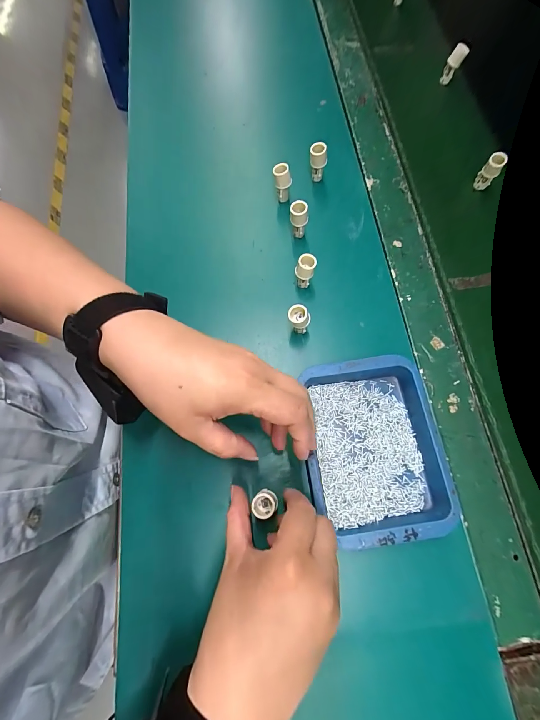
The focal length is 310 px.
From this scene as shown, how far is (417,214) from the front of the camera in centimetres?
38.1

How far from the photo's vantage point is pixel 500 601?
0.854ft

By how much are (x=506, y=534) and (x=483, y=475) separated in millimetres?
51

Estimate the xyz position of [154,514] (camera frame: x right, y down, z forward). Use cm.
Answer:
(-11.0, 14.8, 29.4)

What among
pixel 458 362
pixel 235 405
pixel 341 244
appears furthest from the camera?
pixel 341 244

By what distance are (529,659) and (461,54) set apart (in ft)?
2.262

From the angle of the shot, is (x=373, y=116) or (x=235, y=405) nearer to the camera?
(x=235, y=405)

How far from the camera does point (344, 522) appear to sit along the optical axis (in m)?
0.266

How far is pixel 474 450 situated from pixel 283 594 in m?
0.229

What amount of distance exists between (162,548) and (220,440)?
0.484 feet

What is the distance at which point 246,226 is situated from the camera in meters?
1.261

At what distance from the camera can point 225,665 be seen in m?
0.175

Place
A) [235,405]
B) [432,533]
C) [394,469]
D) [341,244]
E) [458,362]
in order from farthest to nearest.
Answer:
1. [341,244]
2. [458,362]
3. [394,469]
4. [432,533]
5. [235,405]

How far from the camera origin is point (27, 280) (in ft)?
0.761

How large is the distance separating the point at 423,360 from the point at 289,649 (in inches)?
10.50

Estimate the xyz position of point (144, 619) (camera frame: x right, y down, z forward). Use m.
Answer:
(-0.102, 0.212, 0.252)

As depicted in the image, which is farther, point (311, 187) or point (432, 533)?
point (311, 187)

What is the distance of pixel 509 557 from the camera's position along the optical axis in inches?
10.64

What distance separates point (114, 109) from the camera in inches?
51.53

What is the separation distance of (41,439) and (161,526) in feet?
0.480

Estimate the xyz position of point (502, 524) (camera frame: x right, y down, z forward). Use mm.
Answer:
(211, 149, 280)

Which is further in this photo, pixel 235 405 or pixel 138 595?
pixel 138 595

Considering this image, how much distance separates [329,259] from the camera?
37.7 centimetres
